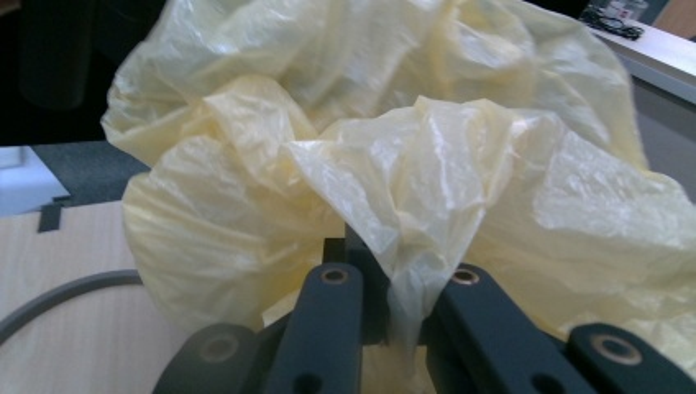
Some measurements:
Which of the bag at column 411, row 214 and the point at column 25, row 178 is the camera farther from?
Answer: the point at column 25, row 178
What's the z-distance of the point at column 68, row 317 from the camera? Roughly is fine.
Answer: 35 centimeters
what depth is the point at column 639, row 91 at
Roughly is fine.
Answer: 125 centimeters
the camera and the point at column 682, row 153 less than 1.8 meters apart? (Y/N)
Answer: Y
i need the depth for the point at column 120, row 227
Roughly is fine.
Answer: 44 centimeters
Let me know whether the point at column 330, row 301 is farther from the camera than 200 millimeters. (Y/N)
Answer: N
